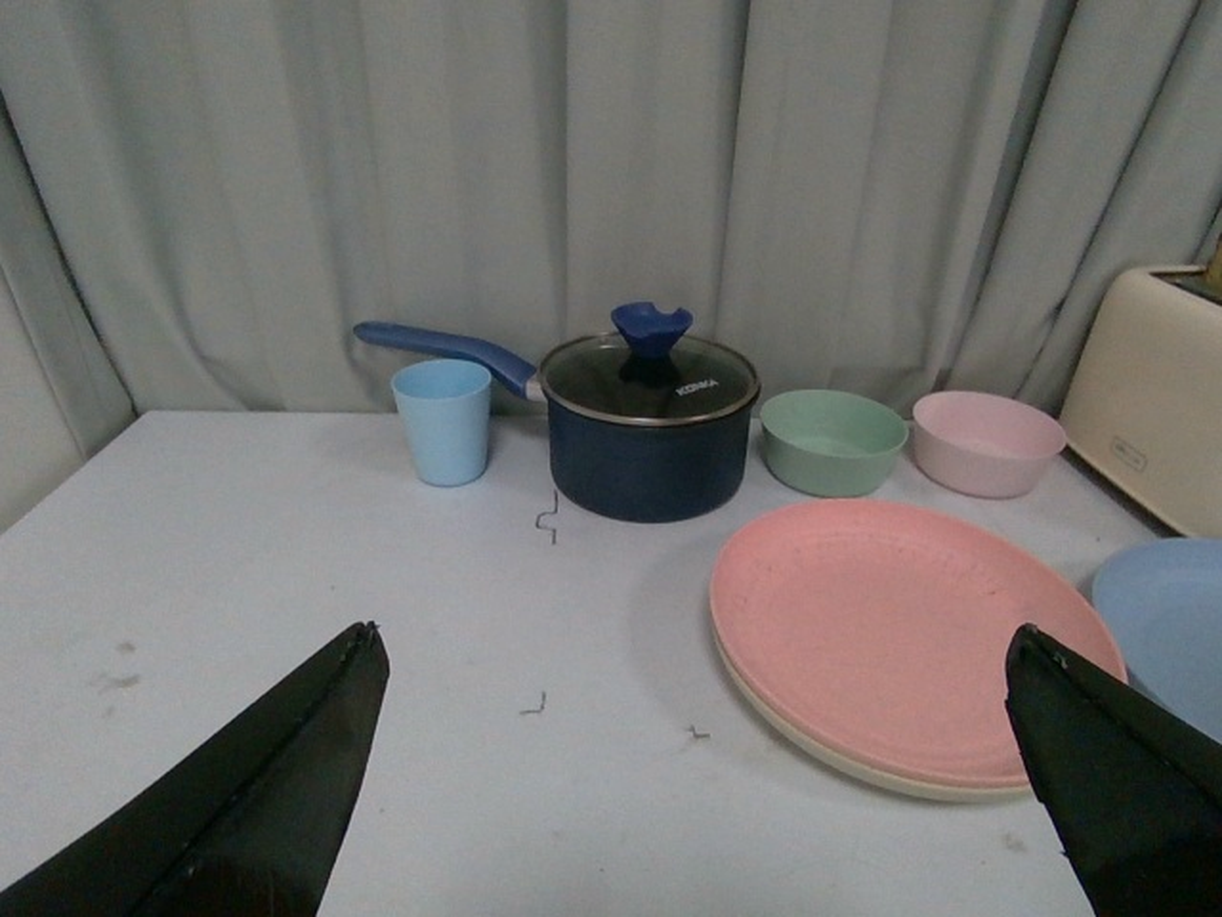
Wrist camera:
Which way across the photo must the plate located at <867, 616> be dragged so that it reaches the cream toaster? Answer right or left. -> right
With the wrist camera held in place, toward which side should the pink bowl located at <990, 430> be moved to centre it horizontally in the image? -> left
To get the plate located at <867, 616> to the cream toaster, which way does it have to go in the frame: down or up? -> up
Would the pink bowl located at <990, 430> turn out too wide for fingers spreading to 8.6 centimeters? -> yes
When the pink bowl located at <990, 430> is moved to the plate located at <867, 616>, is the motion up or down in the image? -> down
